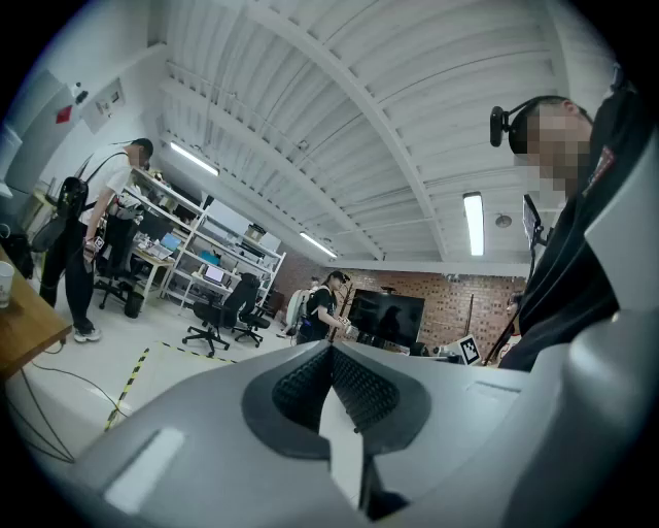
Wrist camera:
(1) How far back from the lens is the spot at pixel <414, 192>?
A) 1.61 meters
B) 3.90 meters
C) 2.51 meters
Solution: A
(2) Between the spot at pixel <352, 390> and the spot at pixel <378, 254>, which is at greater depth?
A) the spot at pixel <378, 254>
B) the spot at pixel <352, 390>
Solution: A
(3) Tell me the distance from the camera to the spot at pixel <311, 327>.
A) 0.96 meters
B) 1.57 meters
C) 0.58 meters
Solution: B
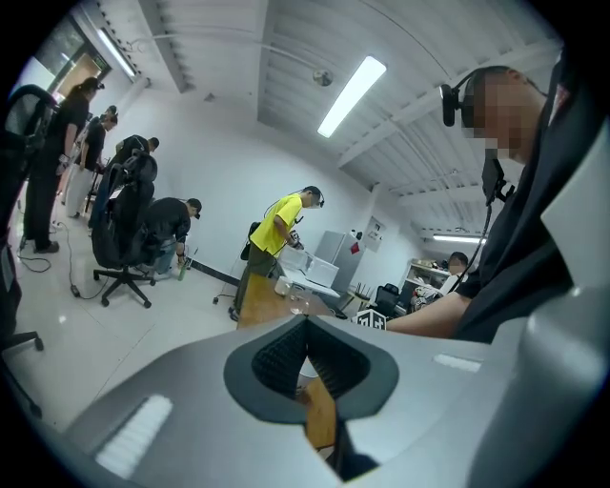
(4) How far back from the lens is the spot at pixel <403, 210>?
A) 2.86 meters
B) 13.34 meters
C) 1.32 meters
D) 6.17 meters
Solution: A
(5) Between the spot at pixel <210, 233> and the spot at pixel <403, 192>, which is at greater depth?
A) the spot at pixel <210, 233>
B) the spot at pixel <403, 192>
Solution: B
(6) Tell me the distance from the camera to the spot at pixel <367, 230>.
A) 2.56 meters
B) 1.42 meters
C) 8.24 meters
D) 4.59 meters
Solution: A
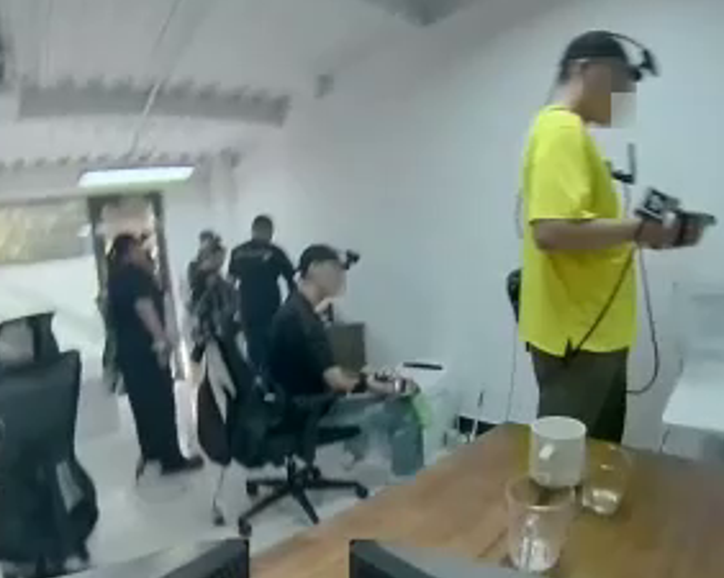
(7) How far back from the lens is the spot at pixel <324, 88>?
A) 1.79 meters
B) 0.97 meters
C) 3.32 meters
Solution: C
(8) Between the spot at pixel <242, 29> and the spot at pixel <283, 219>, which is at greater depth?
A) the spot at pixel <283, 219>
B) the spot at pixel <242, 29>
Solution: A
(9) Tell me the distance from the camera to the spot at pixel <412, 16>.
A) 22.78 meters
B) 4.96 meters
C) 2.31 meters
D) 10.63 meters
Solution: C
